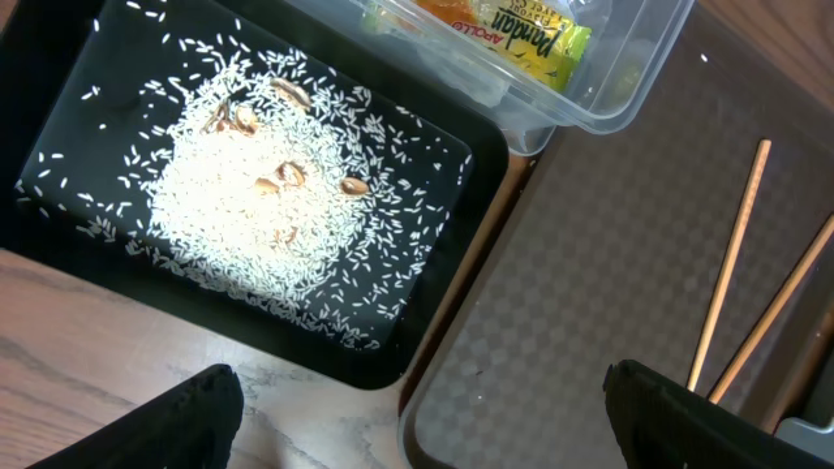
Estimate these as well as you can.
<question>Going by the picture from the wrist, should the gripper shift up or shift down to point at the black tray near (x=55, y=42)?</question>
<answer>Up</answer>
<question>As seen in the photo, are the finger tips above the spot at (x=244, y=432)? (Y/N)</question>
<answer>Y</answer>
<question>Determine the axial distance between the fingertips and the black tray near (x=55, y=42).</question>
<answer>19.1 centimetres</answer>
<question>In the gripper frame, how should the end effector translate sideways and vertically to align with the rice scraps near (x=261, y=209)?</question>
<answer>Left by 10.4 centimetres and down by 3.5 centimetres</answer>
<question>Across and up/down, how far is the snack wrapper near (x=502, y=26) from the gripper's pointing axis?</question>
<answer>Right by 5.2 centimetres and up by 7.4 centimetres</answer>
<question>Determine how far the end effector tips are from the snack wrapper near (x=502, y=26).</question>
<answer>24.0 centimetres</answer>
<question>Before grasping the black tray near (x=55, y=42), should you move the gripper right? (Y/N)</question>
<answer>N</answer>
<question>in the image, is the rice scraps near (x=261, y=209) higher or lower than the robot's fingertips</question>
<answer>Higher</answer>
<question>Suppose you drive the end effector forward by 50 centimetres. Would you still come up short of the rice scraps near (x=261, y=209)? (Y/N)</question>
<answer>N</answer>
